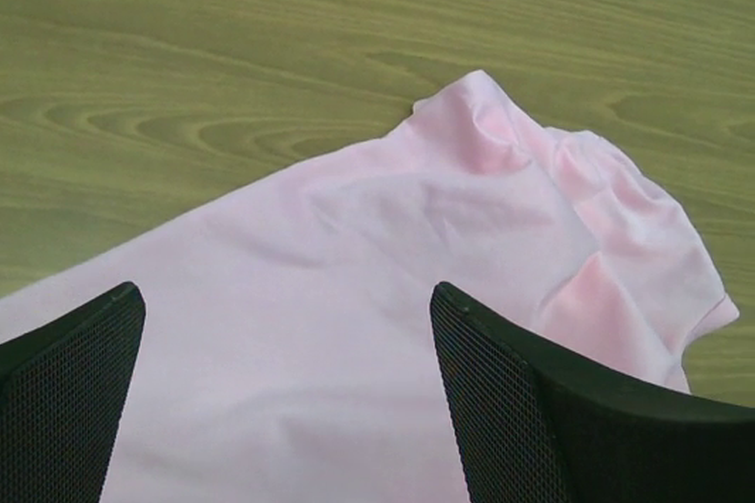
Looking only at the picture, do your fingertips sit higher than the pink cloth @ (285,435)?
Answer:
Yes.
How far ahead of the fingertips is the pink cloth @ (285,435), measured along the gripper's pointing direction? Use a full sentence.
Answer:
Counting only the direction the gripper points, the pink cloth @ (285,435) is ahead of the jaw tips by 0.022 metres.
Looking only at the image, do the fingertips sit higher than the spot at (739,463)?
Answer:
Yes.
